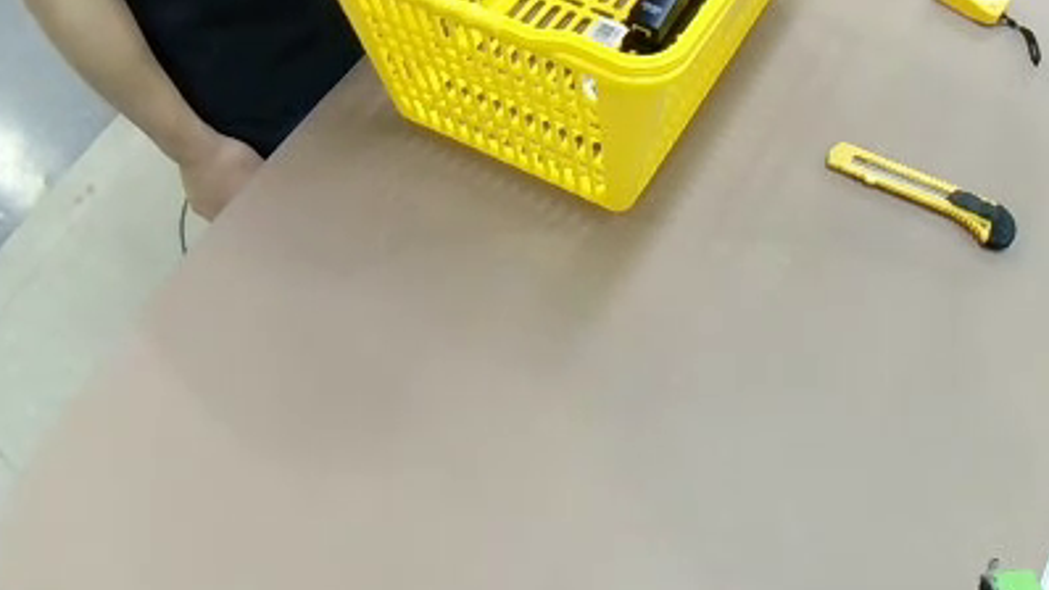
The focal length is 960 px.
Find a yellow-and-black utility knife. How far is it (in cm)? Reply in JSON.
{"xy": [963, 206], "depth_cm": 65.0}
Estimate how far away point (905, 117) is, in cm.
70.0
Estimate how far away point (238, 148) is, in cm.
79.2
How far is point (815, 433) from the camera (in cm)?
57.6
